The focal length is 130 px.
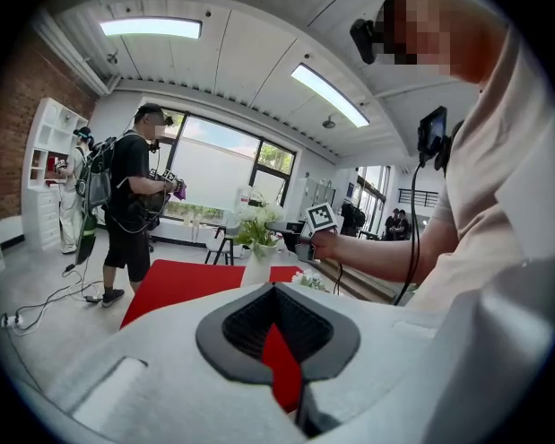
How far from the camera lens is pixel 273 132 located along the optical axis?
259.4 centimetres

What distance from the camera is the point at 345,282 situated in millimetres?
2338

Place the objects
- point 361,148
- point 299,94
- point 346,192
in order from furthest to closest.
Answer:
point 346,192 > point 361,148 > point 299,94

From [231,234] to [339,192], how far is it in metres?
3.28

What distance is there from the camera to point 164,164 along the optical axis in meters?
2.07

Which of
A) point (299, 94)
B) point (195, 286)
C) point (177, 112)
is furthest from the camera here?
point (177, 112)

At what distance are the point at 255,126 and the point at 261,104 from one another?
473 mm

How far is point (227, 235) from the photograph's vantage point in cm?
199.2

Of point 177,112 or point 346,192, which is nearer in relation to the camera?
point 177,112

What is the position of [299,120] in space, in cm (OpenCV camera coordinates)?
(45.9, -202.3, 230.5)

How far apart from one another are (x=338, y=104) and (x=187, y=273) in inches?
83.72

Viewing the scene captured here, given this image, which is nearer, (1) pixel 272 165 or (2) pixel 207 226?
(2) pixel 207 226

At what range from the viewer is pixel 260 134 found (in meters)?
2.66

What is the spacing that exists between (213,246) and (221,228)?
1.401 ft

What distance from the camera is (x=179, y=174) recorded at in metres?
2.28

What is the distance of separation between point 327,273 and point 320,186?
6.220 feet

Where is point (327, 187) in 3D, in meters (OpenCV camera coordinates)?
(1.175, -0.812, 3.008)

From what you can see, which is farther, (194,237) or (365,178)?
(365,178)

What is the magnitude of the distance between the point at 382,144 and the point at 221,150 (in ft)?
11.30

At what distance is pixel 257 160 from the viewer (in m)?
2.86

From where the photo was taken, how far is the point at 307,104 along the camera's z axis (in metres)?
1.79

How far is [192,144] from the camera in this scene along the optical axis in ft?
7.37

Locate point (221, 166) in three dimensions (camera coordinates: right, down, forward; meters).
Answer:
(-1.203, -1.184, 2.632)
